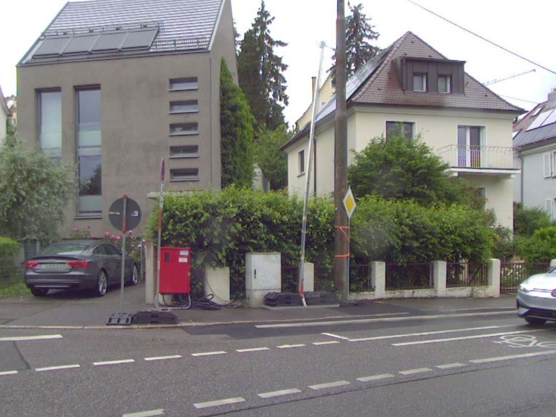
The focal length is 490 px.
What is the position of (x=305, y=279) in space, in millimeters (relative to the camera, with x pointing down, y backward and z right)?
(1735, -12496, 680)

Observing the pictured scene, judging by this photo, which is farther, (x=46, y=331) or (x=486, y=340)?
(x=486, y=340)

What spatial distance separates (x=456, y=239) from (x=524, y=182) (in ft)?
84.1

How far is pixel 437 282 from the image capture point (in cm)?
1512

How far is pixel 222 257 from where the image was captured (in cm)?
1163

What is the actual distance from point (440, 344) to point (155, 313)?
188 inches

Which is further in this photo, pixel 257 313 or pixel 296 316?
pixel 257 313

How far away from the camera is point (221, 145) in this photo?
2101 cm

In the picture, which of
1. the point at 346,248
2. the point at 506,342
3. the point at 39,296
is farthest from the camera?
the point at 346,248

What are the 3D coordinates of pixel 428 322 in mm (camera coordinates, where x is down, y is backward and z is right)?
(2178, -10025, 2945)

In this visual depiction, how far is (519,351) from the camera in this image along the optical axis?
750cm

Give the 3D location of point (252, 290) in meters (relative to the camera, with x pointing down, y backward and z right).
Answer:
(1.82, -11.25, -0.60)

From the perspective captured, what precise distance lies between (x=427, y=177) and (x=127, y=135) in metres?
11.4

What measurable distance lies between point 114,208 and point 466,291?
37.6 feet

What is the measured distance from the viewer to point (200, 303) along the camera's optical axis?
10.5 m

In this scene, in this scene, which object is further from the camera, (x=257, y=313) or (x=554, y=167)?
(x=554, y=167)

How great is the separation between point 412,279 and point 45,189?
1140 centimetres

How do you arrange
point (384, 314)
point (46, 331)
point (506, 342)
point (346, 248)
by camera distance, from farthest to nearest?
point (346, 248) > point (384, 314) > point (506, 342) > point (46, 331)

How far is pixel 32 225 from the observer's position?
647 inches

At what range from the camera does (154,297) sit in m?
10.9

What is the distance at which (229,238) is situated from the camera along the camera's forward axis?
37.3ft

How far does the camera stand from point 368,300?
41.7 feet

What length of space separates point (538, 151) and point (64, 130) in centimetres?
3197
